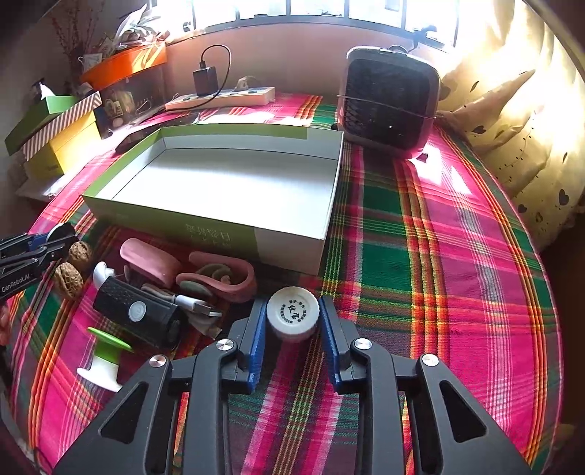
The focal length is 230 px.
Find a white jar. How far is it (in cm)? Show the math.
Position in the image: (293, 315)
Edges: (281, 288), (306, 338)
Apparent size = sqrt((306 - 281)^2 + (338 - 288)^2) = 56 px
Real size ≈ 2.8 cm
Distance = focal length * real size / apparent size = 230 * 2.8 / 56 = 11.5 cm
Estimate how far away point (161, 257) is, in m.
0.126
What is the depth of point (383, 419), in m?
0.042
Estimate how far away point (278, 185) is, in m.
0.196
